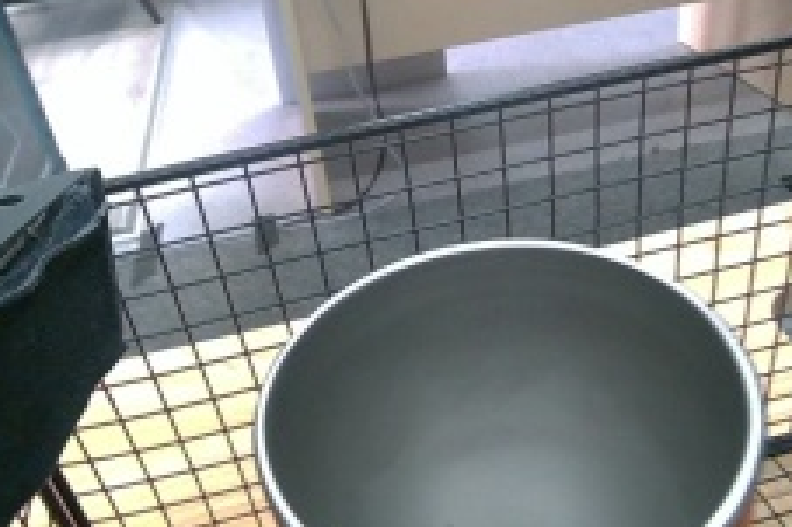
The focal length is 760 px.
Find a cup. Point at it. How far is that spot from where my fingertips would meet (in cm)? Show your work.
Where the fingertips would meet: at (479, 199), depth ≈ 11.2 cm
Cup: at (511, 424), depth ≈ 17.7 cm
Forward = object depth − fingertip depth = 17.7 − 11.2 = 6.5 cm
Right of the fingertips ≈ 1.3 cm
Down from the fingertips ≈ 5.4 cm
Straight-line distance = √(forward² + right² + down²) = √(6.5² + 1.3² + 5.4²) = 8.5 cm
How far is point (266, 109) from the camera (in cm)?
209.6
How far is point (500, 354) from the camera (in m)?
0.175
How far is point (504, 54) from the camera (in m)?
2.273
